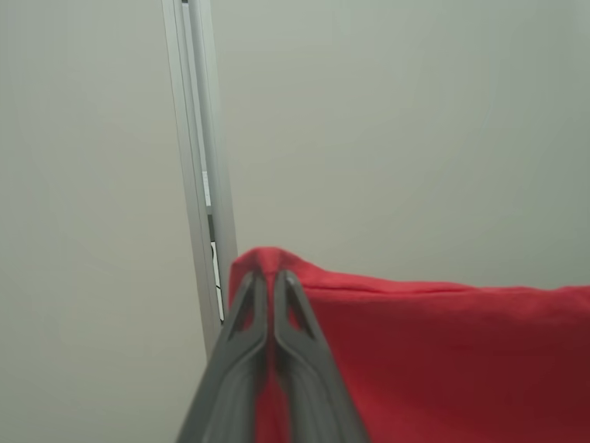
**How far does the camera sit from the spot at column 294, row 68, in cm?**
around 70.0 cm

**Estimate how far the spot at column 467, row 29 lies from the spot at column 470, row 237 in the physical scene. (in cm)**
around 44.0 cm

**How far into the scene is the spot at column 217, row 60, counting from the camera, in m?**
around 0.649 m

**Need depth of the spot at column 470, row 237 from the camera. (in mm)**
around 827 mm

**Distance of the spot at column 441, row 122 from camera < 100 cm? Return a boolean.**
true

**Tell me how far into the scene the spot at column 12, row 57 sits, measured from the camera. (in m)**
around 0.526 m

